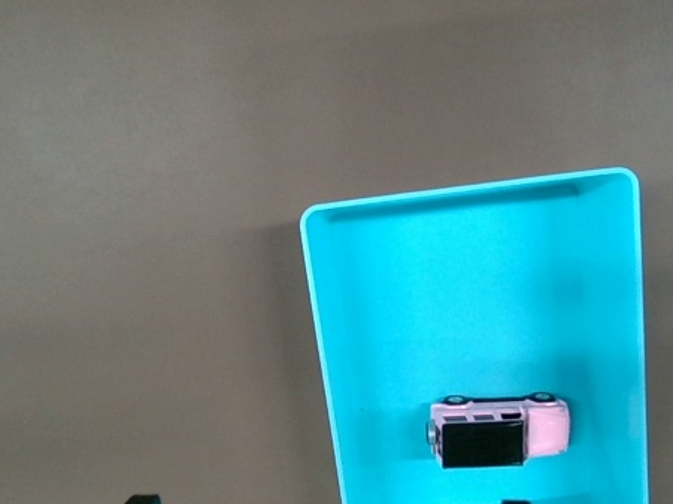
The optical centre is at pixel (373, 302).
> Using the camera axes x right, y down, z forward, what are the x, y, z coordinates of the pink jeep toy in cm?
[11.5, 10.7, 48.2]
